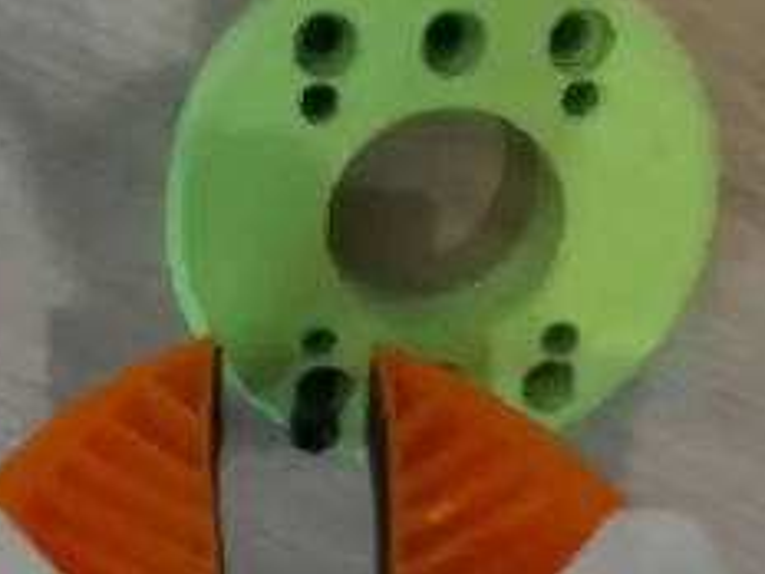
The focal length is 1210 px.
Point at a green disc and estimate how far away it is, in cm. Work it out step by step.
Position in the image: (443, 18)
Edge pixels: (169, 200), (715, 156)
Apparent size = sqrt((715 - 169)**2 + (200 - 156)**2) = 548 px
True size ~ 8.6 cm
Depth = focal length * true size / apparent size = 1210 * 8.6 / 548 = 19.0 cm
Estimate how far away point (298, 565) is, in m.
0.24
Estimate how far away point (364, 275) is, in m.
0.21
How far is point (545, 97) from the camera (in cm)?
18.6
